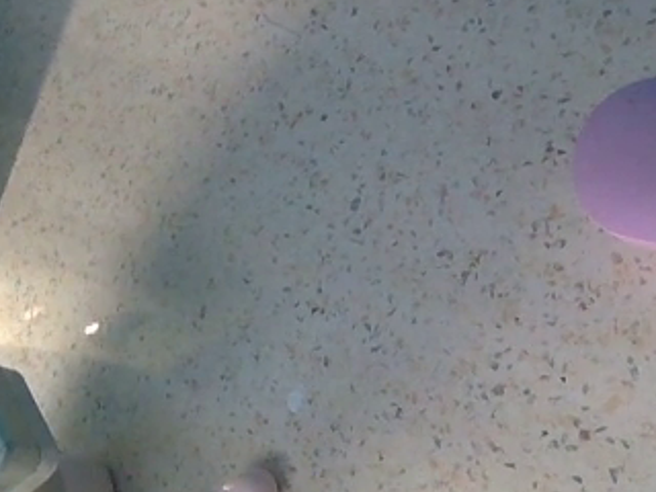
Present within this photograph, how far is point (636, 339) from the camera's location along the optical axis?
199 millimetres

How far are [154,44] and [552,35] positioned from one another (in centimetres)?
21.5

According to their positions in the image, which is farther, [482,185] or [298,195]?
[298,195]

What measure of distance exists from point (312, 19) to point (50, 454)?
179 mm

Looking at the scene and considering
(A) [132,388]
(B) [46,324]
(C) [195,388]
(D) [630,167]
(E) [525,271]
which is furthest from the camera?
(B) [46,324]

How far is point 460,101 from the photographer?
0.25 m

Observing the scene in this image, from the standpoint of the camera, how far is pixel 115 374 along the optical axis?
14.18 inches

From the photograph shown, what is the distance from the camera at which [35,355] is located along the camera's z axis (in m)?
0.41

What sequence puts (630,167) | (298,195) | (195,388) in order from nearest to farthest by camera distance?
(630,167) < (298,195) < (195,388)

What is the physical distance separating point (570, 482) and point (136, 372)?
20.5cm

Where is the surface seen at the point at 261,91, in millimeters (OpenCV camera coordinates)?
(-26, -62, 326)

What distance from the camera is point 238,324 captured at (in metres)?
0.31

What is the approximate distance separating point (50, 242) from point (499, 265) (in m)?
0.27

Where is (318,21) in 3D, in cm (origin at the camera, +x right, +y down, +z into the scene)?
(-0.3, -8.6, 30.9)

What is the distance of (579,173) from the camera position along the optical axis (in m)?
0.19

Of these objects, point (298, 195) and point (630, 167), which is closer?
point (630, 167)

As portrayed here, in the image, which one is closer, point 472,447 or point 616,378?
point 616,378

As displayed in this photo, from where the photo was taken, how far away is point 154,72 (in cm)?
38.3

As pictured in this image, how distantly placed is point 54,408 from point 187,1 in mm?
199

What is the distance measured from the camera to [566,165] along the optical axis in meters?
0.22

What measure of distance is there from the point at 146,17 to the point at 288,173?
142 mm

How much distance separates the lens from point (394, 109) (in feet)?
0.90

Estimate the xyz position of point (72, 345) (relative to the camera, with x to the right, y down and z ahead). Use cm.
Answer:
(-11.8, 4.7, 39.0)
